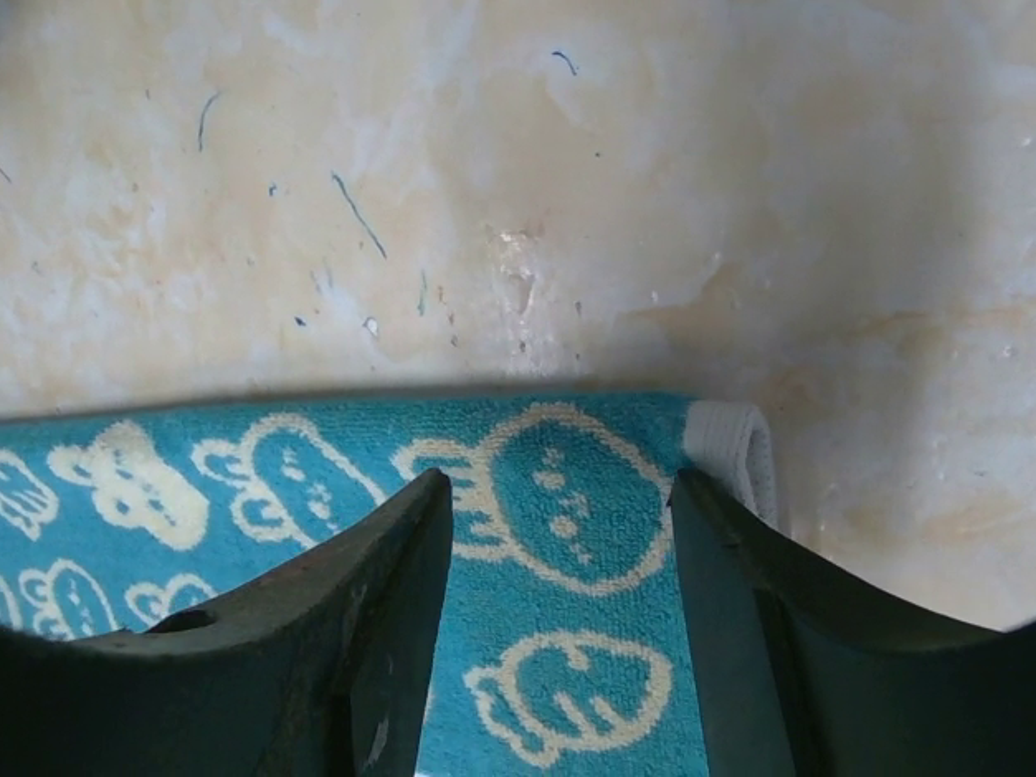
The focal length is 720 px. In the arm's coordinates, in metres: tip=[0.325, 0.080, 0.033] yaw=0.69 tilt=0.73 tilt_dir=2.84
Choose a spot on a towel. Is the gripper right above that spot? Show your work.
Towel: at (71, 524)
Where the gripper would land: (593, 462)
Gap right in the image ≈ -0.222 m
Gap up in the image ≈ -0.067 m
Image right, in the arm's axes = (cos(yaw), sin(yaw)) = (cos(0.69), sin(0.69)) = (0.771, 0.637)
Image up, in the arm's axes = (-sin(yaw), cos(yaw)) = (-0.637, 0.771)
Move = gap right × image right + gap up × image up = -0.222 × (0.771, 0.637) + (-0.067) × (-0.637, 0.771) = (-0.128, -0.193) m
Goal = tip + move = (0.325, 0.080) + (-0.128, -0.193) = (0.197, -0.113) m
Distance to move = √((-0.128)² + (-0.193)²) = 0.232 m
Lined up (within 0.02 m)? 0.232 ≥ 0.02, so no
